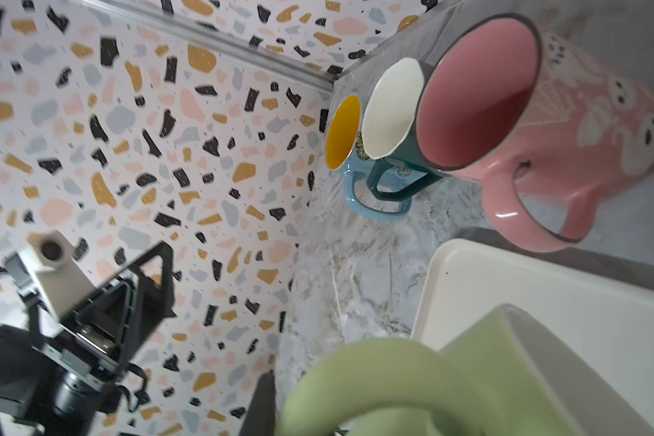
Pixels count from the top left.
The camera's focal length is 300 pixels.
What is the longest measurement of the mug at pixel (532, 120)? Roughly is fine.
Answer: 13 centimeters
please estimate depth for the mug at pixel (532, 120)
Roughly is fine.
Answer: 15 centimeters
